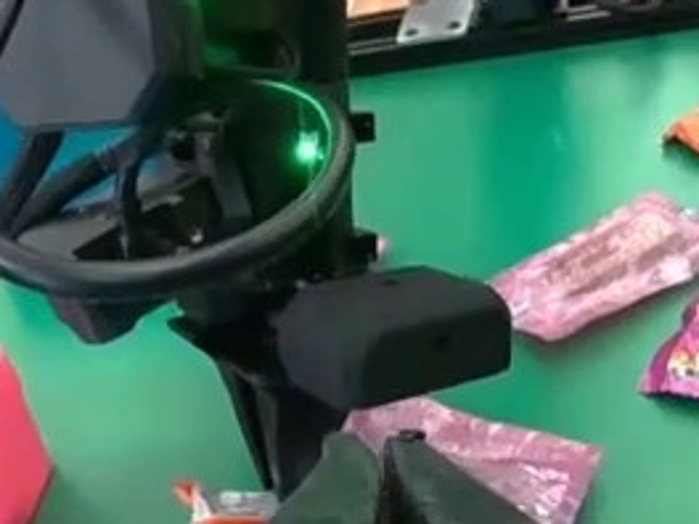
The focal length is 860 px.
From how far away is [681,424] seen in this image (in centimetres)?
32.3

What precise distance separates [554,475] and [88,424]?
8.64 inches

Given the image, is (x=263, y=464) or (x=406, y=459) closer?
(x=406, y=459)

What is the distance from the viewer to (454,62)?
24.05 inches

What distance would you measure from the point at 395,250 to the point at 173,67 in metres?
0.265

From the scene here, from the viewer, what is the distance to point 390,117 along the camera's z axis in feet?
1.869

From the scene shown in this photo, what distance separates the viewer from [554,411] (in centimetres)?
34.3

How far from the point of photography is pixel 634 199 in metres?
0.433

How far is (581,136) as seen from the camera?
49.6cm

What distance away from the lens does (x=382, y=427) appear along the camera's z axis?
35.1 cm

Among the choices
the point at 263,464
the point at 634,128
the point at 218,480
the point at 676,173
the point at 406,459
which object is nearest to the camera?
the point at 406,459

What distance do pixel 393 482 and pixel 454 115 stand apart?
477 mm

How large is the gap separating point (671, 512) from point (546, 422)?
0.059 meters

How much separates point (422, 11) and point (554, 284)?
31.8cm

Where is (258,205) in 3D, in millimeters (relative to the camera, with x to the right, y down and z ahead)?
(-29, -18, 271)

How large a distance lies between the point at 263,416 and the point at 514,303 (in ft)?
0.453

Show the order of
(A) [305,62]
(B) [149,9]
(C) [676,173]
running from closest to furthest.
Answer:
(B) [149,9] → (A) [305,62] → (C) [676,173]

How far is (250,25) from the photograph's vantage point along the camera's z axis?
0.768 feet

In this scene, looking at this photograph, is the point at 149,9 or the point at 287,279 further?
the point at 287,279

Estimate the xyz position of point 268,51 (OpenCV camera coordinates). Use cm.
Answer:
(-2.4, -6.0, 24.9)

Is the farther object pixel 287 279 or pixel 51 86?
pixel 287 279

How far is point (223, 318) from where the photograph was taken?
0.293 metres

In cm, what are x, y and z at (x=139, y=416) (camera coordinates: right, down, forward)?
(-10.0, 7.4, 39.9)
